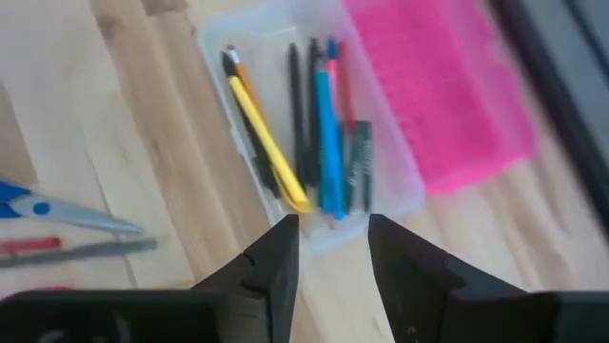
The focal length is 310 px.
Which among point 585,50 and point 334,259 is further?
point 585,50

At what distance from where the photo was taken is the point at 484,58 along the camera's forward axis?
0.316m

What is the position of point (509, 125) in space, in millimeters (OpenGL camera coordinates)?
(208, 49, -311)

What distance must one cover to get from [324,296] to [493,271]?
17.2 cm

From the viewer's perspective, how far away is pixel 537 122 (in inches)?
13.28

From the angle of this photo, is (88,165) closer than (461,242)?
Yes

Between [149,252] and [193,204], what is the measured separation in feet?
0.174

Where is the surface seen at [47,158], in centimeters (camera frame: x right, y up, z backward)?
(-21.9, 1.3, -26.0)

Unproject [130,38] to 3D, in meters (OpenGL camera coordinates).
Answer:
(-0.162, 0.126, -0.287)

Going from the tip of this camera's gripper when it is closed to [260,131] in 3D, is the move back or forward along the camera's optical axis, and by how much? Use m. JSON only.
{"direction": "forward", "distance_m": 0.162}

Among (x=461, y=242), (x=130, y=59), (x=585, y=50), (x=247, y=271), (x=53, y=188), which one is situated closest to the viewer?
(x=247, y=271)

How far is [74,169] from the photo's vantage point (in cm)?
26.3

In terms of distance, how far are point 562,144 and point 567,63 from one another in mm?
87

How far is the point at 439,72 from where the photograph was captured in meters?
0.324

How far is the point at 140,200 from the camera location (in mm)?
267

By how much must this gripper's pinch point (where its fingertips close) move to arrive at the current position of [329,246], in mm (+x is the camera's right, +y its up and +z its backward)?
(12, -48, -176)

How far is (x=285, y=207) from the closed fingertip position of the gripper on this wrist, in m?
0.175

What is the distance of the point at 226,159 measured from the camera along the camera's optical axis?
28.3 centimetres

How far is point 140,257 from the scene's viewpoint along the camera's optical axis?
260 millimetres

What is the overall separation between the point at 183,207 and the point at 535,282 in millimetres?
351

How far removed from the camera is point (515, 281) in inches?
12.07

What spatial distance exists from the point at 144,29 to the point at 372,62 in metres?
0.223

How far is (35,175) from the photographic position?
0.257 m

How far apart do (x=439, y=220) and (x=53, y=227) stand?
344 mm

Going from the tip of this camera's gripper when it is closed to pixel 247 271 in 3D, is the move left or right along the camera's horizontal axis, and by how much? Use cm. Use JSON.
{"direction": "left", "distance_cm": 2.3}

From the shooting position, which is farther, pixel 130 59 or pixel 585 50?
pixel 585 50

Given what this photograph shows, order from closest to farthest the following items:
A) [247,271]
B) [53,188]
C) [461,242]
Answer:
[247,271]
[53,188]
[461,242]
